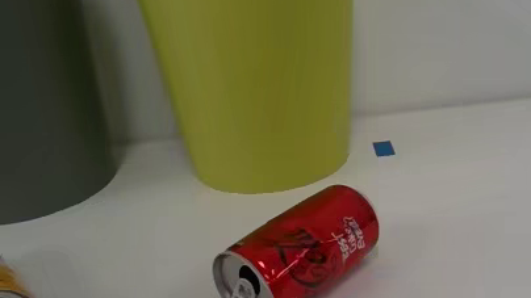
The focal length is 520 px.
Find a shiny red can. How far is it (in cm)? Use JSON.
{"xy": [275, 271], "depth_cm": 28.3}
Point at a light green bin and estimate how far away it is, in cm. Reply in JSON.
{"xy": [250, 28], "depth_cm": 38.9}
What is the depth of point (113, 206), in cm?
47.3
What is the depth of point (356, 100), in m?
0.604
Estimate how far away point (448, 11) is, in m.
0.561
